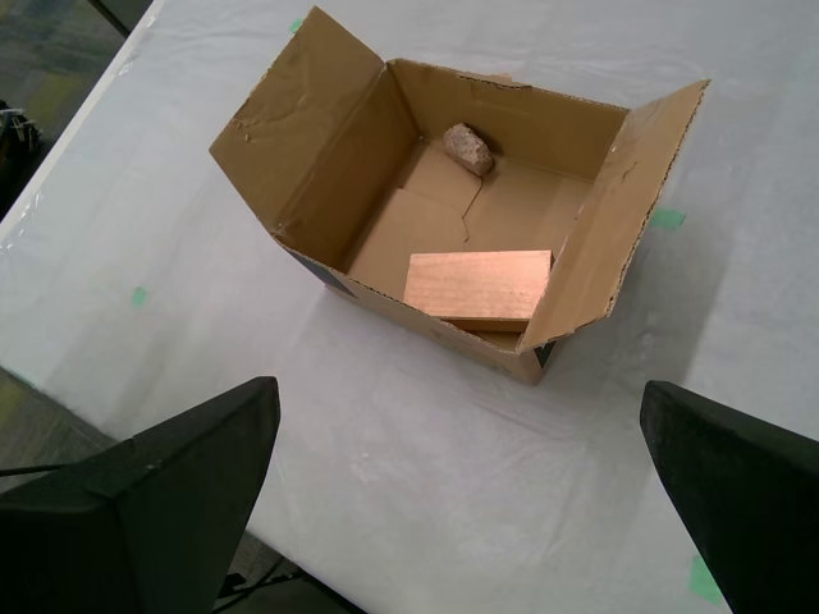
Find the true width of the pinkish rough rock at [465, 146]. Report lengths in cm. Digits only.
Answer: 3.2
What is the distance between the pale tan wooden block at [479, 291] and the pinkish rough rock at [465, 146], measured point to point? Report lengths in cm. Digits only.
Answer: 15.9
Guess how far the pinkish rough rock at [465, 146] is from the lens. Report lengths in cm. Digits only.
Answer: 48.1
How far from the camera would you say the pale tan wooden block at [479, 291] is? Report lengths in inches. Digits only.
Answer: 16.4
